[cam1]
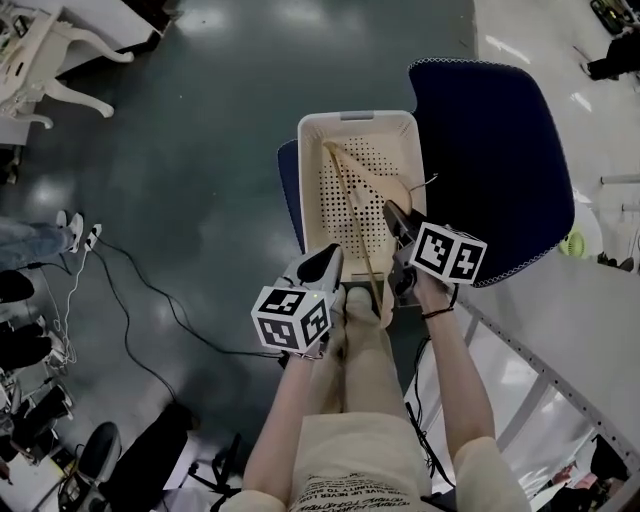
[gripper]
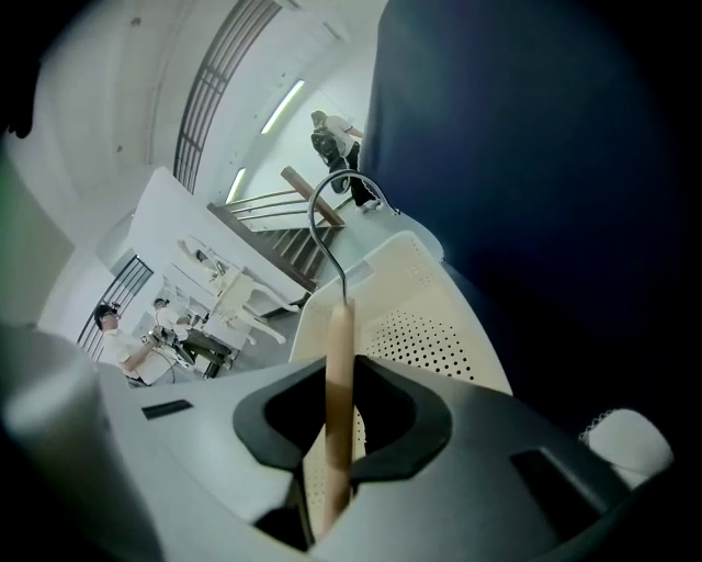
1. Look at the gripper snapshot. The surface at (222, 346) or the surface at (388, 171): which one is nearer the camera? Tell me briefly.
The surface at (388, 171), by the look of it.
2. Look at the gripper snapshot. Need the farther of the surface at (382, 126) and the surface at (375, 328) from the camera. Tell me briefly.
The surface at (375, 328) is the more distant one.
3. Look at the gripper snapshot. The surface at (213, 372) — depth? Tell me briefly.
9.2 ft.
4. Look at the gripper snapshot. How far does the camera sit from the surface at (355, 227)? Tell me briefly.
Depth: 7.3 ft.
